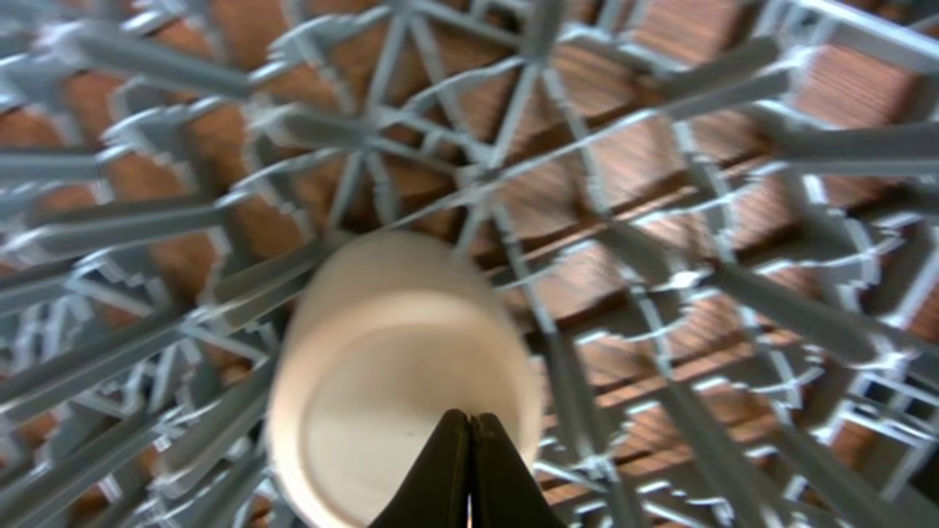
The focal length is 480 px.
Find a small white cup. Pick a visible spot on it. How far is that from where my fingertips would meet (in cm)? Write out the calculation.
Where the fingertips would meet: pixel (466, 434), depth ≈ 9.5 cm
Small white cup: pixel (405, 351), depth ≈ 11.7 cm
Forward = object depth - fingertip depth = 11.7 - 9.5 = 2.2 cm
Right of the fingertips ≈ -1.5 cm
Down from the fingertips ≈ -1.3 cm
Distance = sqrt(forward^2 + right^2 + down^2) = sqrt(2.2^2 + (-1.5)^2 + (-1.3)^2) = 3.0 cm
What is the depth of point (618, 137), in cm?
19.3
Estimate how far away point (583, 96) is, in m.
0.19
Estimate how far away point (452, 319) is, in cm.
11.7
